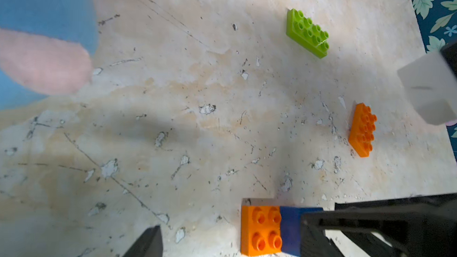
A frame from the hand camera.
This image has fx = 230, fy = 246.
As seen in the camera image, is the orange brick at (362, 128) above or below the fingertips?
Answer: Above
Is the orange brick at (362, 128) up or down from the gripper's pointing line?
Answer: Down
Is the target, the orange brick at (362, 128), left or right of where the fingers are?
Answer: Right
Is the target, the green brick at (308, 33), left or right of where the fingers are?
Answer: Right
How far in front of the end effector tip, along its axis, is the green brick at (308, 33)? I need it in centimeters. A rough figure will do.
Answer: 21 centimeters
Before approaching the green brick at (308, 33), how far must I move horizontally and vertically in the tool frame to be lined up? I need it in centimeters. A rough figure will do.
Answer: Right 9 centimeters, up 4 centimeters
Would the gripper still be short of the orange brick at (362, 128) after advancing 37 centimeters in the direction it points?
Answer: No
